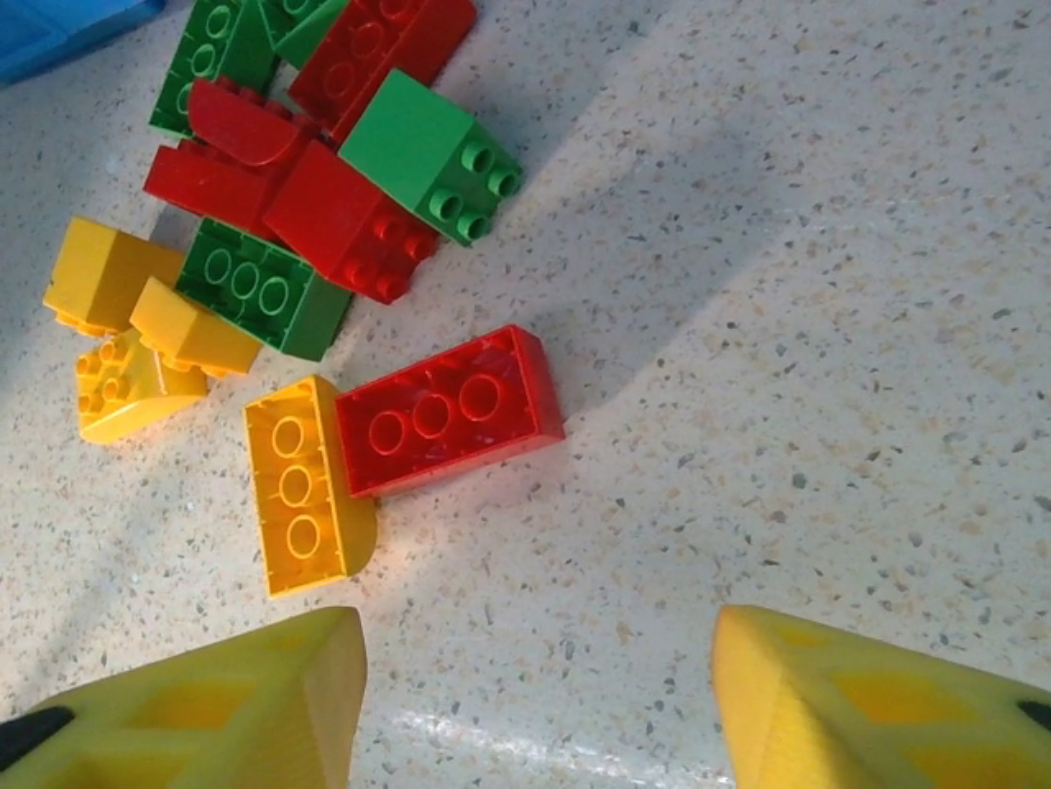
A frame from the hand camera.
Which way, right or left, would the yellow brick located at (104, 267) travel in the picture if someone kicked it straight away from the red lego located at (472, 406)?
left
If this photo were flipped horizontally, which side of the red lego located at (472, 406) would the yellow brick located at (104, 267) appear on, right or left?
right
